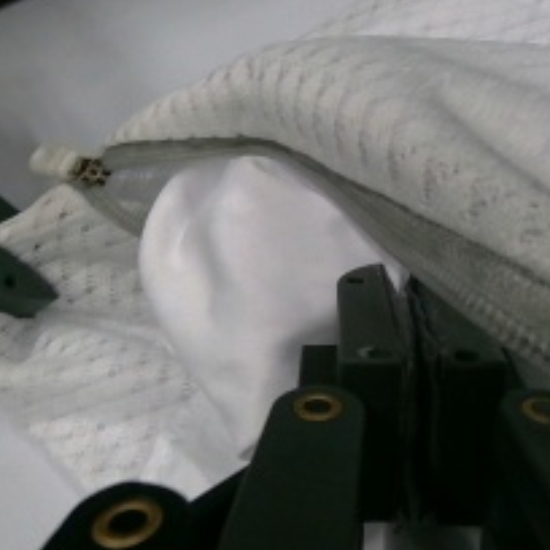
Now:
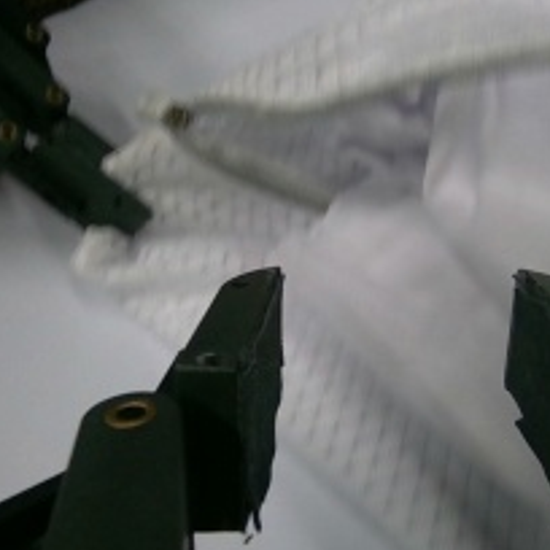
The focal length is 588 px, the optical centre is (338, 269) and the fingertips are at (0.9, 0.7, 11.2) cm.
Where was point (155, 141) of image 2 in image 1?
[63, 203]
